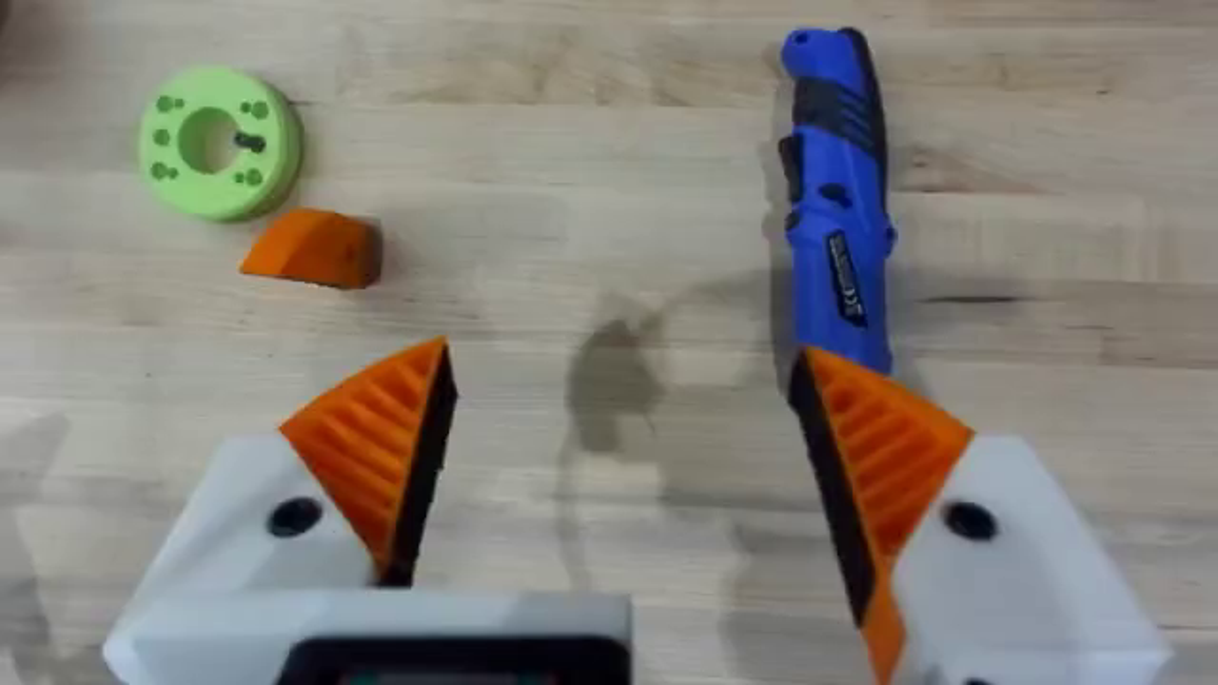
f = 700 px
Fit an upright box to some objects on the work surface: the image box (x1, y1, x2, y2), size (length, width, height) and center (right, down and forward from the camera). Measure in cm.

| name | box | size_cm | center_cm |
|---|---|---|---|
| orange plastic piece | [240, 209, 381, 289] | [3.7, 2.9, 8.6] | [-14.9, -4.9, 36.7] |
| blue cordless screwdriver | [778, 29, 896, 375] | [17.4, 5.1, 4.4] | [11.8, -7.3, 36.4] |
| green plastic ring | [139, 67, 301, 221] | [9.0, 8.3, 2.2] | [-22.3, -11.4, 40.5] |

